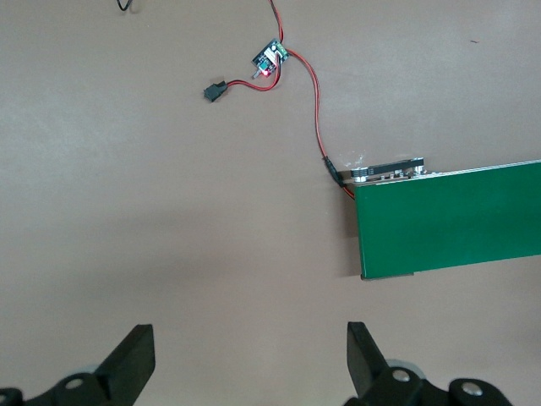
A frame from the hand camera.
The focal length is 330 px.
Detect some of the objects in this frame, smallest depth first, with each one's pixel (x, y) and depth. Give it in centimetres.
green circuit board: [491, 213]; 49.9 cm
red black wire: [310, 70]; 52.2 cm

